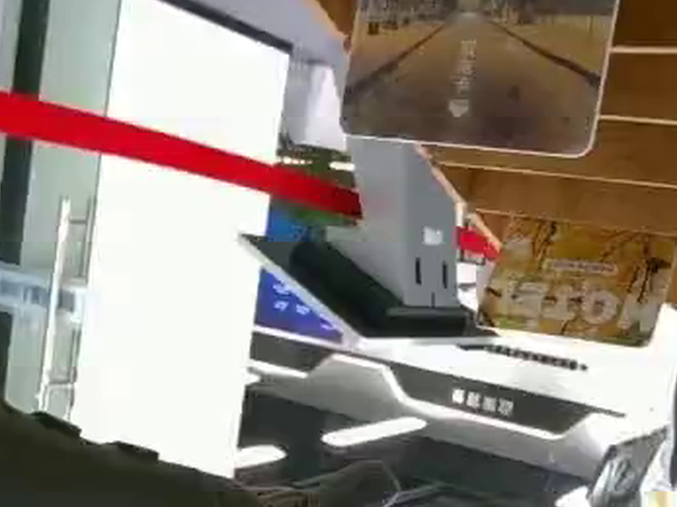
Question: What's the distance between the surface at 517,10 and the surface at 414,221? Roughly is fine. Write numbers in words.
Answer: One hundred thirty-three centimetres.

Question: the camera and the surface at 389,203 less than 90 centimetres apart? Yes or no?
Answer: No.

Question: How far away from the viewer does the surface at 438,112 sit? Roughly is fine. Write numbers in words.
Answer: Fifteen centimetres.

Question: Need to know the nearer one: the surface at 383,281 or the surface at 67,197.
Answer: The surface at 383,281.

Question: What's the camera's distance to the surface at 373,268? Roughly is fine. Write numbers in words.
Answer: One hundred forty-nine centimetres.

